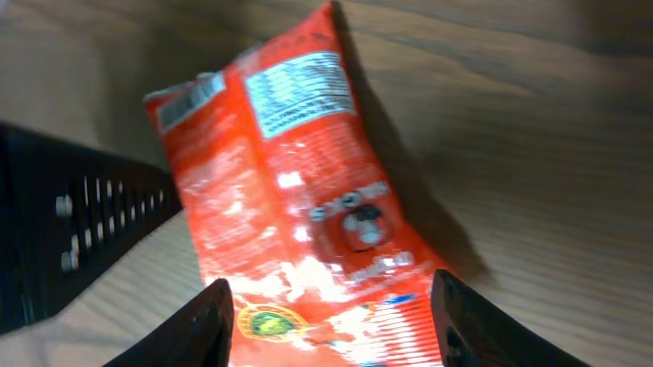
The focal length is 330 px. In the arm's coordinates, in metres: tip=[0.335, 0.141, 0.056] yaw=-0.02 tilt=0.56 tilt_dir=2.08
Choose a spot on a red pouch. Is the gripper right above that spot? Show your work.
Red pouch: pixel (302, 232)
Spot straight below the gripper: (353, 274)
Offset right in the image ≈ -0.020 m
Offset up in the image ≈ 0.016 m
Image right, in the arm's axes = (cos(yaw), sin(yaw)) = (cos(-0.02), sin(-0.02)) = (1.000, -0.020)
Image up, in the arm's axes = (-sin(yaw), cos(yaw)) = (0.020, 1.000)
Move = offset right * image right + offset up * image up = -0.020 * (1.000, -0.020) + 0.016 * (0.020, 1.000) = (-0.020, 0.016) m
New position = tip + move = (0.335, 0.141) + (-0.020, 0.016) = (0.315, 0.157) m
Length of the move = sqrt((-0.020)^2 + 0.016^2) = 0.026 m
Lined up (within 0.02 m)? 0.026 >= 0.02, so no
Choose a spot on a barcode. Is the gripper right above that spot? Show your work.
Barcode: pixel (180, 108)
Spot straight below the gripper: (353, 274)
Offset right in the image ≈ -0.082 m
Offset up in the image ≈ 0.072 m
Image right, in the arm's axes = (cos(yaw), sin(yaw)) = (cos(-0.02), sin(-0.02)) = (1.000, -0.020)
Image up, in the arm's axes = (-sin(yaw), cos(yaw)) = (0.020, 1.000)
Move = offset right * image right + offset up * image up = -0.082 * (1.000, -0.020) + 0.072 * (0.020, 1.000) = (-0.081, 0.074) m
New position = tip + move = (0.335, 0.141) + (-0.081, 0.074) = (0.254, 0.215) m
Length of the move = sqrt((-0.081)^2 + 0.074^2) = 0.110 m
Lined up (within 0.02 m)? 0.110 >= 0.02, so no
